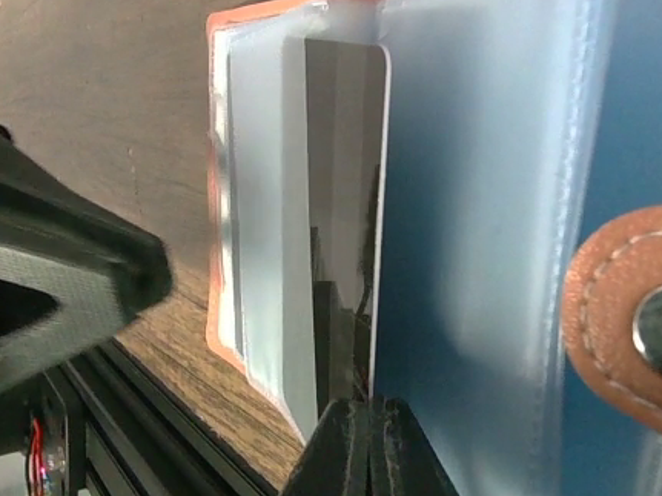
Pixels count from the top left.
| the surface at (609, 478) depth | 8.5 centimeters |
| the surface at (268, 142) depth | 14.1 centimeters |
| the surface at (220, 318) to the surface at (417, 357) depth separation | 8.1 centimeters |
